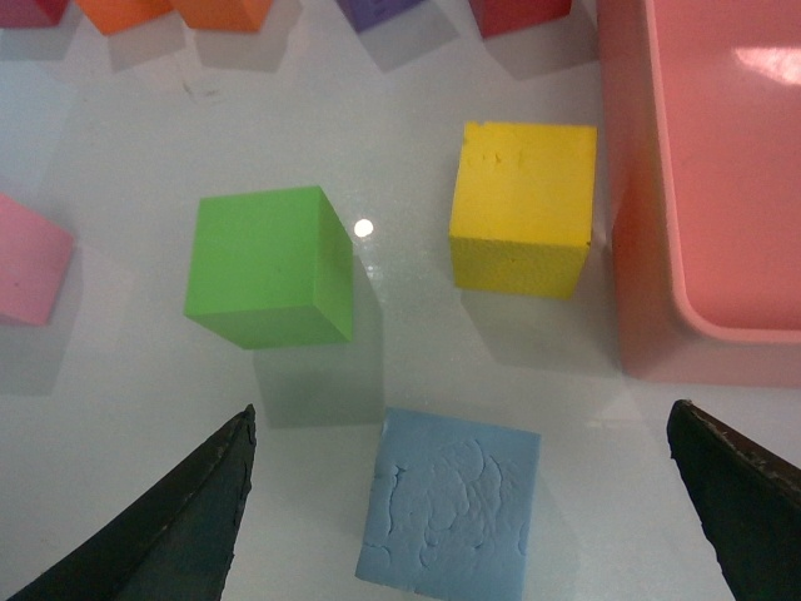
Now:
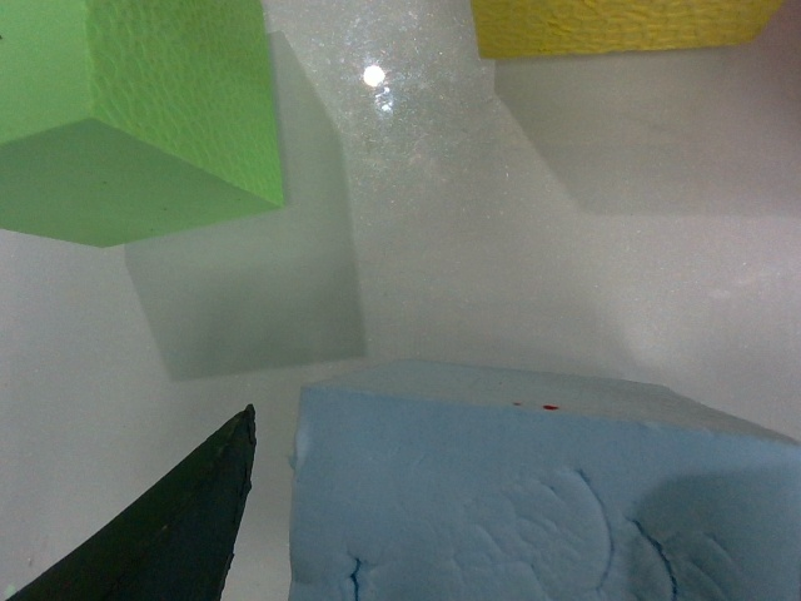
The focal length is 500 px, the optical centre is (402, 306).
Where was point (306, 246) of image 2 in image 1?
[358, 363]
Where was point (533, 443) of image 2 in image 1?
[462, 430]
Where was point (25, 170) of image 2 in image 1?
[267, 314]
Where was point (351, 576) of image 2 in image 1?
[395, 475]
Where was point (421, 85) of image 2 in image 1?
[426, 294]
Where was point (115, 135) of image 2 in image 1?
[316, 308]
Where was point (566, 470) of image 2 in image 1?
[472, 439]
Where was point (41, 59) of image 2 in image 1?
[296, 278]
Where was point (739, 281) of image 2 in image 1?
[563, 402]
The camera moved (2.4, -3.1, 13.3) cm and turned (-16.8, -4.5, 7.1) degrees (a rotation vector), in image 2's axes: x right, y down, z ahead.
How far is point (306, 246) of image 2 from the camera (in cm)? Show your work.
Same point in image 1: (358, 363)
Lens distortion: small
Without the rotation = (358, 363) rotated by (16.8, 4.5, -7.1) degrees = (396, 218)
Parallax in x = 396 − 306 = 90 px
Pixels from centre = 396 − 402 = -6 px
Depth = (focal length × move right − pixels from centre × move ahead) ÷ parallax = (500 × 2.4 − (-6) × 13.3) ÷ 90 = (1200 − (-79.8)) ÷ 90 = 1279.8 ÷ 90 = 14.2 cm
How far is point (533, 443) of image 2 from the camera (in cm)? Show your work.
Same point in image 1: (462, 430)
Lens distortion: small
Without the rotation = (462, 430) rotated by (16.8, 4.5, -7.1) degrees = (506, 271)
Parallax in y = 271 − 443 = -172 px
Pixels from centre = 271 − 306 = -35 px
Depth = (focal length × move down − pixels from centre × move ahead) ÷ parallax = (500 × (-3.1) − (-35) × 13.3) ÷ (-172) = (-1550 − (-465.5)) ÷ (-172) = -1084.5 ÷ (-172) = 6.3 cm
